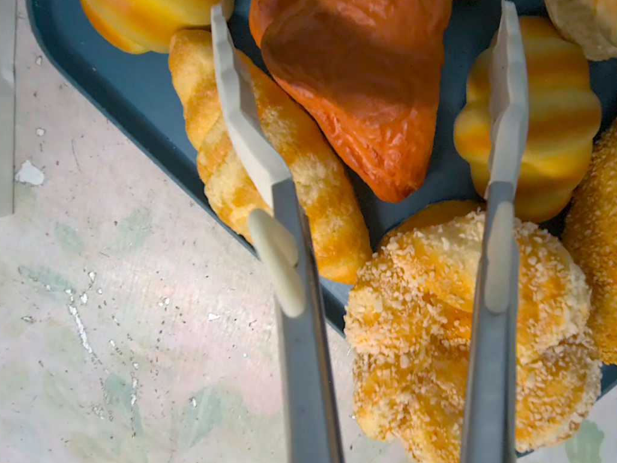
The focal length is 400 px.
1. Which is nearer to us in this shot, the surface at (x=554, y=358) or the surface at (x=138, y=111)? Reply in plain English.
The surface at (x=554, y=358) sits closer.
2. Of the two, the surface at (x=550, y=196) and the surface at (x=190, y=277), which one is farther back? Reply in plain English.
My answer is the surface at (x=190, y=277).
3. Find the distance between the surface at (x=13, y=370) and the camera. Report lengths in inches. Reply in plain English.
Roughly 12.5 inches.
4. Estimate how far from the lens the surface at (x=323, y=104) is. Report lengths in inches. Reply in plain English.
Roughly 7.5 inches.
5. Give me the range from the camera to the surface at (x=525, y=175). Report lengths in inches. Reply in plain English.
6.9 inches from the camera.
